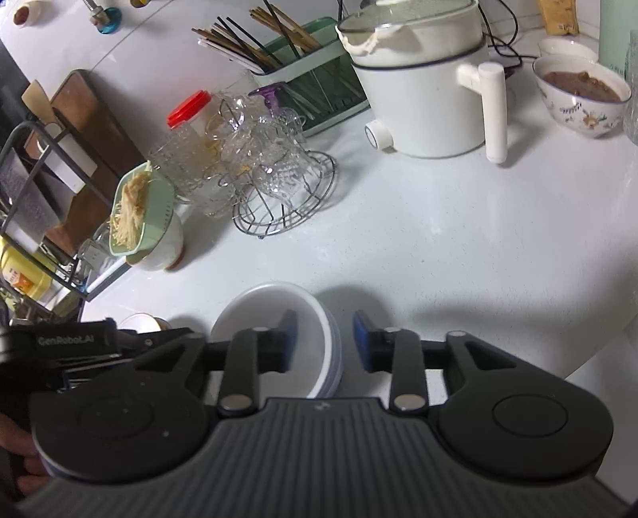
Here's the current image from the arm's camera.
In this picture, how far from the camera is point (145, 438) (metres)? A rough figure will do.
0.04 metres
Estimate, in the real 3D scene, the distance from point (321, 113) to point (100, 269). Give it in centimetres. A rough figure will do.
60 centimetres
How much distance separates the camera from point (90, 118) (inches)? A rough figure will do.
16 inches
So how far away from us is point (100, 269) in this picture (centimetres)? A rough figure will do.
56 centimetres
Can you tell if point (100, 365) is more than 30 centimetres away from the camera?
No
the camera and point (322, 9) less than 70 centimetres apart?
Yes
